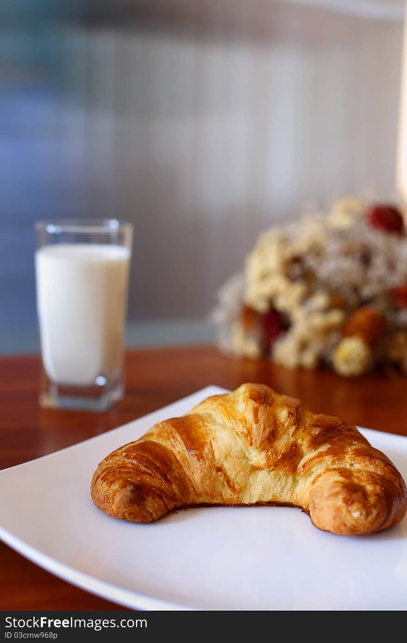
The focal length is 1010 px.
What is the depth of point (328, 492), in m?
0.492
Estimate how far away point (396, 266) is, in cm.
85.1
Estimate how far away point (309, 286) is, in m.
0.872
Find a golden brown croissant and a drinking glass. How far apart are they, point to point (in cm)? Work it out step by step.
Golden brown croissant: at (253, 466), depth ≈ 51.8 cm
Drinking glass: at (82, 311), depth ≈ 68.0 cm
Difference across the image ≈ 13.4 cm
Depth difference = 68.0 − 51.8 = 16.2 cm
Total distance = √(difference across the image² + depth difference²) = √(13.4² + 16.2²) = 21.0 cm
